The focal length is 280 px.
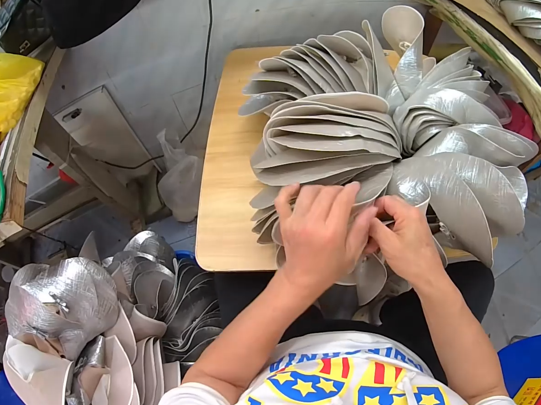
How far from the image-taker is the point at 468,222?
277mm

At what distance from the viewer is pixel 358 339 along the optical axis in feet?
1.081

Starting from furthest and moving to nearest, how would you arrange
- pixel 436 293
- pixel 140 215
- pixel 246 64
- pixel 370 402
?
pixel 140 215
pixel 246 64
pixel 436 293
pixel 370 402

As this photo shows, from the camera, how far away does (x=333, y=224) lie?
265 millimetres

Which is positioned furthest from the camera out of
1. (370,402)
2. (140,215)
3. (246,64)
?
(140,215)

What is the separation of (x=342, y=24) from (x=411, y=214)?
2.433 ft

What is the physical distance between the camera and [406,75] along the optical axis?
43.9 centimetres

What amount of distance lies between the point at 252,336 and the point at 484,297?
49.3 centimetres

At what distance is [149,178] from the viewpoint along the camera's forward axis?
3.314 ft

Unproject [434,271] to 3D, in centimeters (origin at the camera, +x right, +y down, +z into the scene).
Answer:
(16.6, 7.1, 24.7)

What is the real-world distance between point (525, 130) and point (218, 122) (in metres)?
1.190

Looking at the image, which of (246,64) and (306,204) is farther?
(246,64)

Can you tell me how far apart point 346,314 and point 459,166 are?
26.38 inches

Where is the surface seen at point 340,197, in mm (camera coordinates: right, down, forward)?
(71, -6, 281)

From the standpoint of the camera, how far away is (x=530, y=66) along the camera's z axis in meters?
0.342

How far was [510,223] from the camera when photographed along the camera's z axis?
0.875 ft

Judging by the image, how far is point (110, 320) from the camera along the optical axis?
409mm

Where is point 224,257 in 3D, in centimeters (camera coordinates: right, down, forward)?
(-8.1, 9.5, 47.9)

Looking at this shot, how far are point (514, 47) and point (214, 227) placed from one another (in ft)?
2.423

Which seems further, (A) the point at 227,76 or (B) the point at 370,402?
(A) the point at 227,76

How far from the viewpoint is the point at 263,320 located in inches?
11.56

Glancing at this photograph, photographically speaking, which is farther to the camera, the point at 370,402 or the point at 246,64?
the point at 246,64

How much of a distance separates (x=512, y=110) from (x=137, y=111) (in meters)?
1.436
